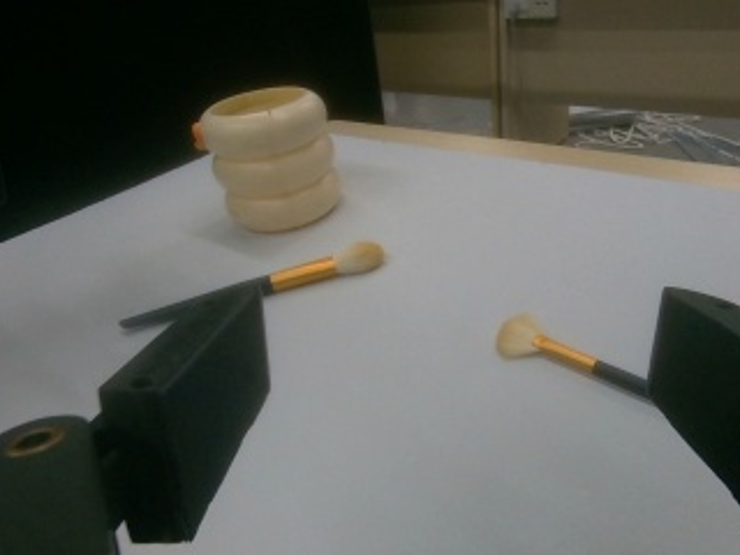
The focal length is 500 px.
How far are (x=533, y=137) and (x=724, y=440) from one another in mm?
2074

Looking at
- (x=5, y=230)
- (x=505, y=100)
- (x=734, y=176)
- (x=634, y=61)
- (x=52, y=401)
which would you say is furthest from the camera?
(x=505, y=100)

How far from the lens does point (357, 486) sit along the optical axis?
0.721 ft

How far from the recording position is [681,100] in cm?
140.7

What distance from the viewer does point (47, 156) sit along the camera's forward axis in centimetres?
61.8

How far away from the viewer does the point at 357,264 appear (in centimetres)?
35.4

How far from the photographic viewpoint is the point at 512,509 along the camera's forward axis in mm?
197

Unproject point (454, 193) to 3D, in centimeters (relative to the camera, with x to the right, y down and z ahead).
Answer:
(7.5, -7.5, 44.0)

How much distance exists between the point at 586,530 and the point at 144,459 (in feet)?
0.579

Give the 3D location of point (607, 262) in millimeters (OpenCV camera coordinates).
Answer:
(156, -10, 318)

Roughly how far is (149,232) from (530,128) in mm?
1775

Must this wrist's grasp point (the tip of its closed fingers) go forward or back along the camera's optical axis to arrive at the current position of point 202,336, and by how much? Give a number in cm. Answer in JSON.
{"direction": "back", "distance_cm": 3.2}

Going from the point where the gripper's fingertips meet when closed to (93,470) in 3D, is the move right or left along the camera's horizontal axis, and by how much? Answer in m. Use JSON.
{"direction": "left", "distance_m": 0.048}

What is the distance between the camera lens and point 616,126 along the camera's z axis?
223.1 centimetres

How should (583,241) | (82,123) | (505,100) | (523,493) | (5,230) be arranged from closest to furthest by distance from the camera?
(523,493) < (583,241) < (5,230) < (82,123) < (505,100)

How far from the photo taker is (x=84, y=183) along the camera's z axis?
25.84 inches

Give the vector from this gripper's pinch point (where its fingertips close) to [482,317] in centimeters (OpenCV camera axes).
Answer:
(4.9, 1.8, 18.6)

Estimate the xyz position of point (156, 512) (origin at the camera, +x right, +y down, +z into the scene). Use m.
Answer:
(-0.028, 0.031, 0.070)

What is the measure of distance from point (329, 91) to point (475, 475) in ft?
2.991

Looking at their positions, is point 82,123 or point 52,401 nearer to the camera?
point 52,401

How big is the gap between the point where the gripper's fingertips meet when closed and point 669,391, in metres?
0.046

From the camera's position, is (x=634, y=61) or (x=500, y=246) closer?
(x=500, y=246)

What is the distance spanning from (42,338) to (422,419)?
27.4cm

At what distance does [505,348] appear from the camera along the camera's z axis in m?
0.269

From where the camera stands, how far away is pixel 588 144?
6.896 ft

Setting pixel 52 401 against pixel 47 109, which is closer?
pixel 52 401

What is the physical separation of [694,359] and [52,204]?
70.8 centimetres
